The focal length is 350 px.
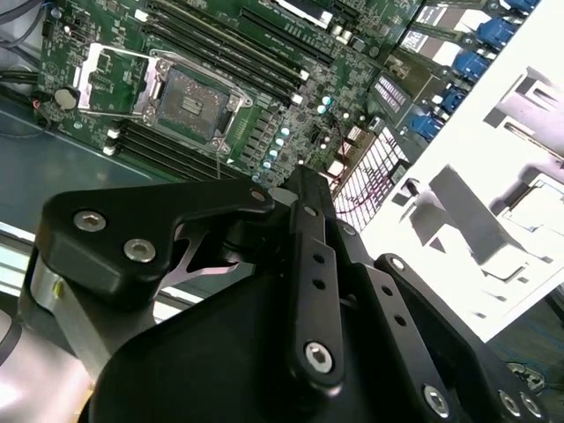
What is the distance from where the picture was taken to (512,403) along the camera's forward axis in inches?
3.11

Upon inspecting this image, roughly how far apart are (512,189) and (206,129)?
344 mm

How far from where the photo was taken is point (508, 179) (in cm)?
38.3

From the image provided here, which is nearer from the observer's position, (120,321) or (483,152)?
(120,321)

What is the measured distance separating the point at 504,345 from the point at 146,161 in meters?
2.04

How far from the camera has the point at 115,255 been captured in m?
0.07

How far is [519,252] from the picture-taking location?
265 mm

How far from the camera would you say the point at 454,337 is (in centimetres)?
9.6

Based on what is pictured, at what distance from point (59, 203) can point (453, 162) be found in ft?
1.26

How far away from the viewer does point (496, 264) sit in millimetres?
272

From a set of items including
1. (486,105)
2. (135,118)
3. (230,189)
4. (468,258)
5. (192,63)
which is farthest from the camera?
(468,258)

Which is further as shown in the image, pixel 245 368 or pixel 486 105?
pixel 486 105

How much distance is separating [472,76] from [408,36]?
5.17 inches

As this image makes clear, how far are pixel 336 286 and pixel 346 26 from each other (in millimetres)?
277

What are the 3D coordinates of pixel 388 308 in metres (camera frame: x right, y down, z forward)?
(0.027, 0.025, 0.087)

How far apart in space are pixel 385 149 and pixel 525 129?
0.17m

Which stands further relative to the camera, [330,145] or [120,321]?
[330,145]

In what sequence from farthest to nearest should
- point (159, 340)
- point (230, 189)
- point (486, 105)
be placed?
point (486, 105)
point (230, 189)
point (159, 340)

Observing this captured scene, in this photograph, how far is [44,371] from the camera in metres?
0.39

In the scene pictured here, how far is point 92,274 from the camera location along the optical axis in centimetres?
7.0

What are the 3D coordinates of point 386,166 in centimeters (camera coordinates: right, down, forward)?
(7.6, -3.1, 25.3)

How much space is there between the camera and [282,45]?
0.31 m

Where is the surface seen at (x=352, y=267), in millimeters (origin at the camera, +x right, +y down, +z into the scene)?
(22, 18, 106)
